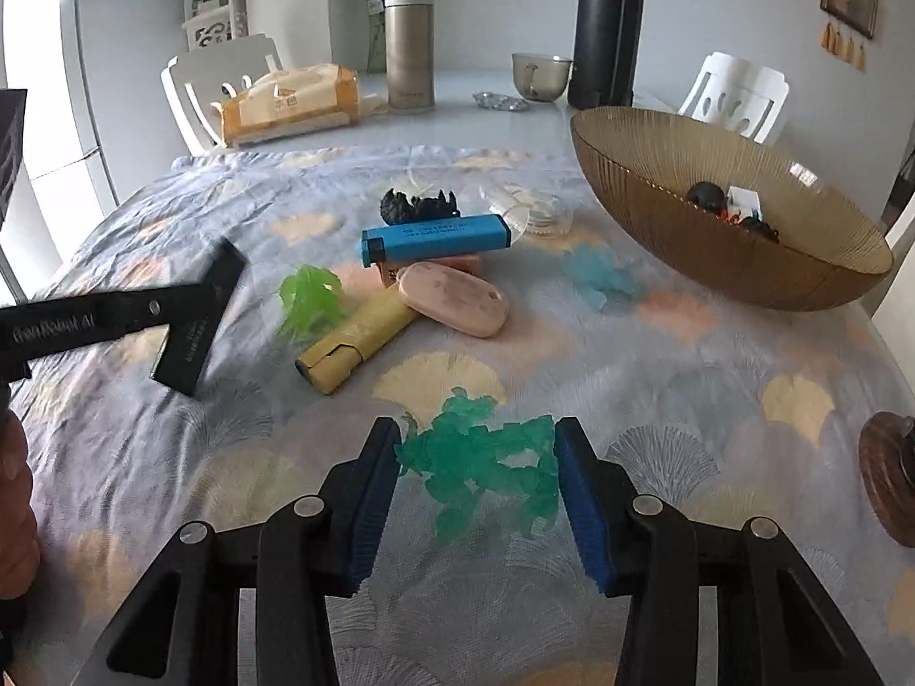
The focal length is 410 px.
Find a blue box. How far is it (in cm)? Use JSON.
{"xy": [436, 240], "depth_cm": 20.8}
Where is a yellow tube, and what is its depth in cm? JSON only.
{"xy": [354, 345], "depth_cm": 17.8}
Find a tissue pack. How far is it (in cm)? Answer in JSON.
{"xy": [291, 106], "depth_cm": 43.2}
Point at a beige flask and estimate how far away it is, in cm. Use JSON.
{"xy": [409, 50], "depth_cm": 45.8}
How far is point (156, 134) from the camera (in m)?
0.793
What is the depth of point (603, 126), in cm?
29.8
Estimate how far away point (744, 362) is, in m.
0.187
